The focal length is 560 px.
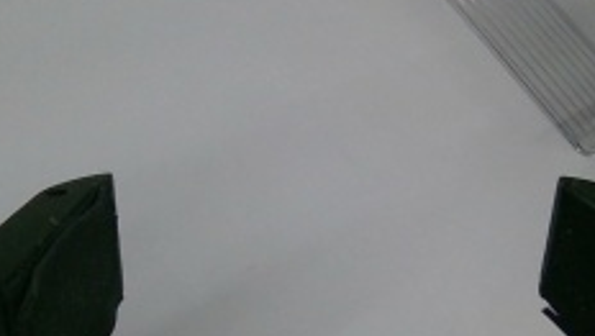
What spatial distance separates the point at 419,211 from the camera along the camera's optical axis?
27.3 centimetres

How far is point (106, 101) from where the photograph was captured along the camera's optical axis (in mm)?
245

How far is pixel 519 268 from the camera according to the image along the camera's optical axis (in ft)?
0.905

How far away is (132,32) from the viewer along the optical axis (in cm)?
27.1

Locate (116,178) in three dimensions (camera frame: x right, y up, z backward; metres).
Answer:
(-0.074, -0.004, -0.228)

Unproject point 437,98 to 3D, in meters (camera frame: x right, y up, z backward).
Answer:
(0.079, 0.039, -0.321)

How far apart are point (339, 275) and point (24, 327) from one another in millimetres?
181

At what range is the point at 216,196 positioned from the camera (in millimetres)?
239

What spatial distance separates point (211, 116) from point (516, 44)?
222mm

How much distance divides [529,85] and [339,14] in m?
0.129

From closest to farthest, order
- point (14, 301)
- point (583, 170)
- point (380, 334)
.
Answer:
point (14, 301), point (380, 334), point (583, 170)

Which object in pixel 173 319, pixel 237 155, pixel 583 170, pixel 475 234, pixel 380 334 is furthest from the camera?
pixel 583 170

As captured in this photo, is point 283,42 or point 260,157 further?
point 283,42

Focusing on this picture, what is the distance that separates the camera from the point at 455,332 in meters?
0.244

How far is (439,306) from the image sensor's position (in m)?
0.248

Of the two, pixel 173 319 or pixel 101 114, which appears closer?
pixel 173 319

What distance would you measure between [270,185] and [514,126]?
0.538 ft

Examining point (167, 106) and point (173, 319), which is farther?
point (167, 106)

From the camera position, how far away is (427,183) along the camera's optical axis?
0.284 meters

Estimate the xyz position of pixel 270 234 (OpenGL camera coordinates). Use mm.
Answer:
(-12, -29, -238)

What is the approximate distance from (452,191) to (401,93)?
0.063 meters

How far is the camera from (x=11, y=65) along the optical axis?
0.239 metres
